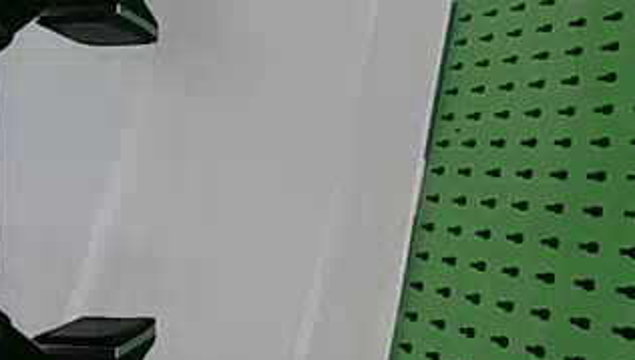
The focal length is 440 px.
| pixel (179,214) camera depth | 448 mm |
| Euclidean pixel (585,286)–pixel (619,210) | 110 mm |
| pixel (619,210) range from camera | 533 mm |
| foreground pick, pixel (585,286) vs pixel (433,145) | pixel (585,286) |
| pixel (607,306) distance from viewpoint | 513 mm |
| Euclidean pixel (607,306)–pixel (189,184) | 522 mm |
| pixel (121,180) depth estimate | 408 mm |
